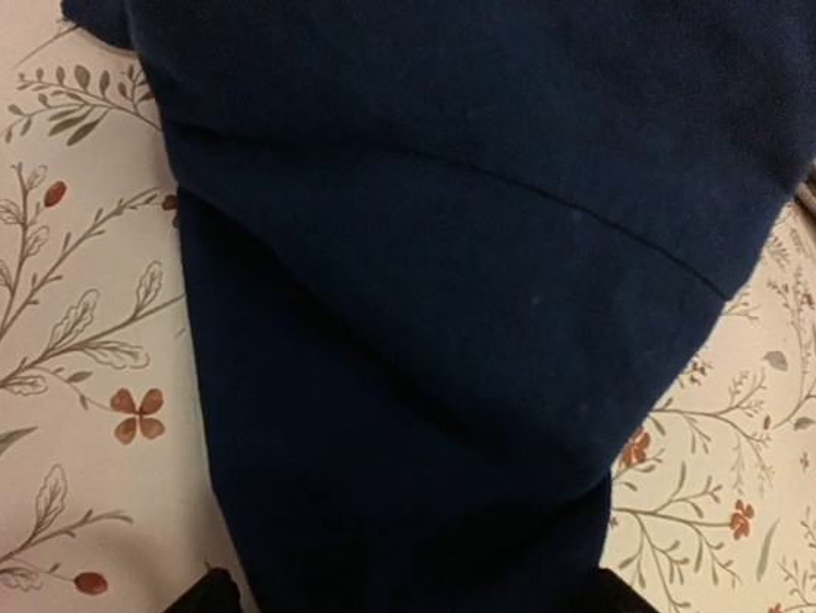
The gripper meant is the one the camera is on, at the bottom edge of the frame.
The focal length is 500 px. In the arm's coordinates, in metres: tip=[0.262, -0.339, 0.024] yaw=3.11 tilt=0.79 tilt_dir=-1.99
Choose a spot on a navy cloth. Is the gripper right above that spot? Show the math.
Navy cloth: pixel (473, 218)
Going straight down, the gripper lands at: (392, 586)
Error right in the picture ≈ 0.002 m
Error up in the picture ≈ 0.070 m
Picture right, in the arm's axes = (cos(yaw), sin(yaw)) = (cos(3.11), sin(3.11)) = (-1.000, 0.032)
Picture up, in the arm's axes = (-sin(yaw), cos(yaw)) = (-0.032, -1.000)
Move = error right × picture right + error up × picture up = 0.002 × (-1.000, 0.032) + 0.070 × (-0.032, -1.000) = (-0.004, -0.070) m
Target = tip + move = (0.262, -0.339) + (-0.004, -0.070) = (0.258, -0.409) m
Length of the move = √((-0.004)² + (-0.070)²) = 0.070 m
Lined up (within 0.02 m)? 0.070 ≥ 0.02, so no
